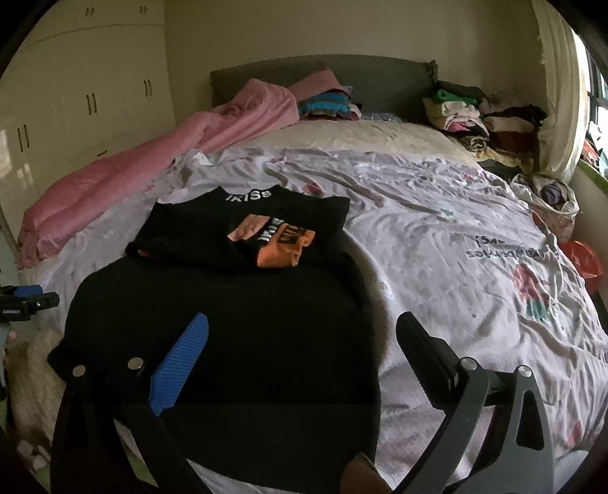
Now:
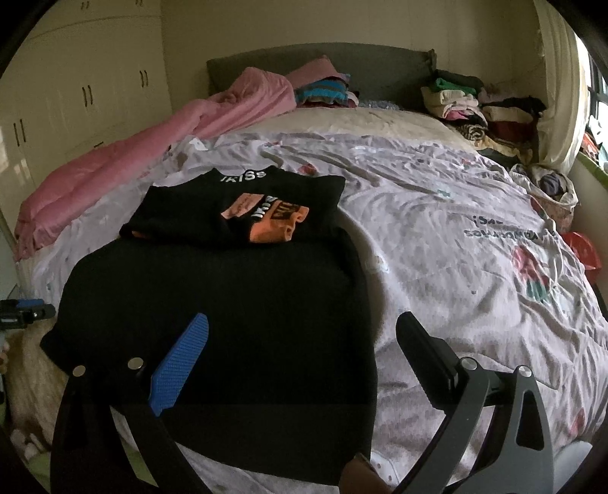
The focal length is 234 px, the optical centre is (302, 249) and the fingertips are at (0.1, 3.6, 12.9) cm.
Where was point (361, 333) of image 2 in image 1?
[366, 357]
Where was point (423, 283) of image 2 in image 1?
[426, 308]
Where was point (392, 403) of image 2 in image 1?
[394, 423]
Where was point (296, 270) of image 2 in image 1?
[303, 296]
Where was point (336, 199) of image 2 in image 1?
[341, 221]
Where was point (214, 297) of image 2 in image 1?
[221, 318]
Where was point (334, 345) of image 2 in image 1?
[341, 369]
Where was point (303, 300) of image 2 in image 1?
[311, 326]
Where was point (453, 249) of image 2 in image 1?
[455, 272]
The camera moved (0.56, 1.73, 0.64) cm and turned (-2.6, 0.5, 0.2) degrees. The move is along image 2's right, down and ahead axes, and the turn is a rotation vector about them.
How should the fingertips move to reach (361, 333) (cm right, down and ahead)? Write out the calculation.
In image 1: (366, 357)
Lens distortion: too large to triangulate
Depth by eye ~ 18.3 cm
Right of the camera ~ 5.0 cm
Down from the camera ~ 7.1 cm
Offset = (right, down, depth) - fingertips = (5.0, 7.1, 18.3) - (0.1, 3.6, 12.9) = (4.9, 3.5, 5.4) cm
Between the fingers? no
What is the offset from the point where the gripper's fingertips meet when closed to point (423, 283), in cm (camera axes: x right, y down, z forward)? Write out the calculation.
In image 1: (426, 308)
Lens distortion: too large to triangulate
Depth by eye ~ 22.1 cm
Right of the camera ~ 12.8 cm
Down from the camera ~ 3.6 cm
Offset = (right, down, depth) - fingertips = (12.8, 3.6, 22.1) - (0.1, 3.6, 12.9) = (12.7, 0.0, 9.2) cm
Between the fingers? no
